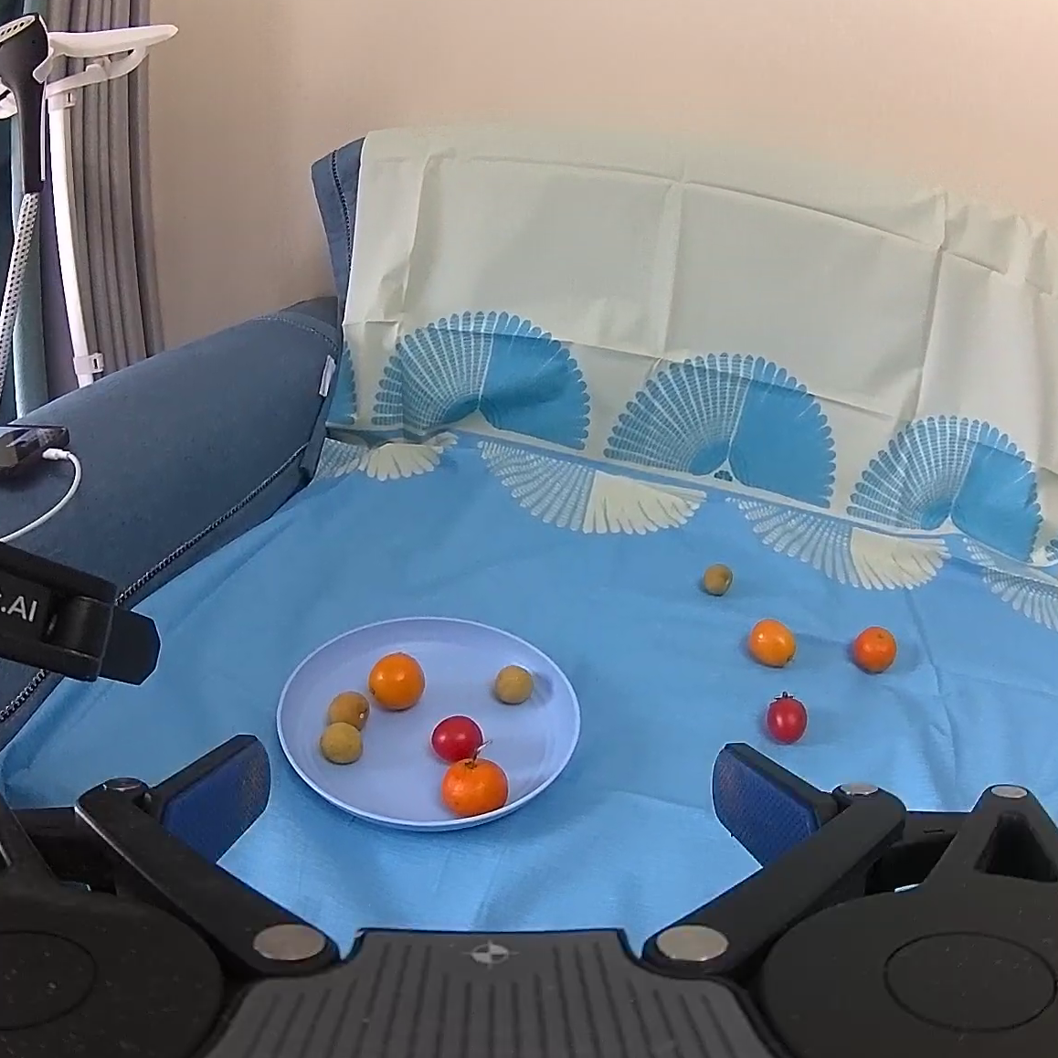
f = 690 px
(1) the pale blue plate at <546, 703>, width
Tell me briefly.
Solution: The pale blue plate at <546, 703> measures 19.7 cm across.
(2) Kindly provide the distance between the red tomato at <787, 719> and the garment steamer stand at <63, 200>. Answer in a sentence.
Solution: The red tomato at <787, 719> and the garment steamer stand at <63, 200> sit about 104.8 cm from each other.
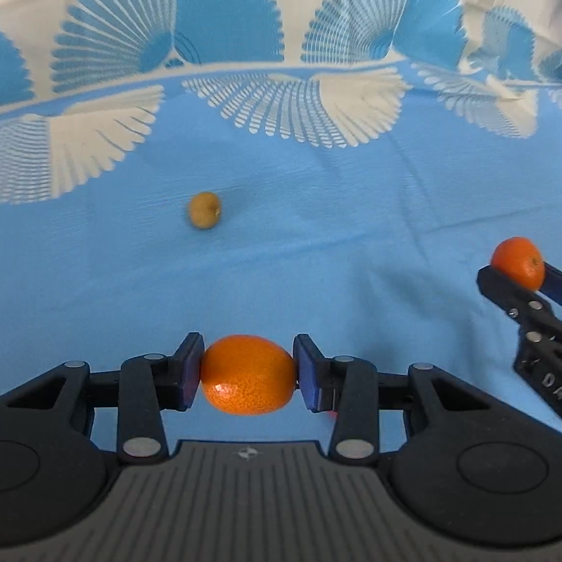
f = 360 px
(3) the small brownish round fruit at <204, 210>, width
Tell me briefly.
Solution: The small brownish round fruit at <204, 210> measures 2.6 cm across.
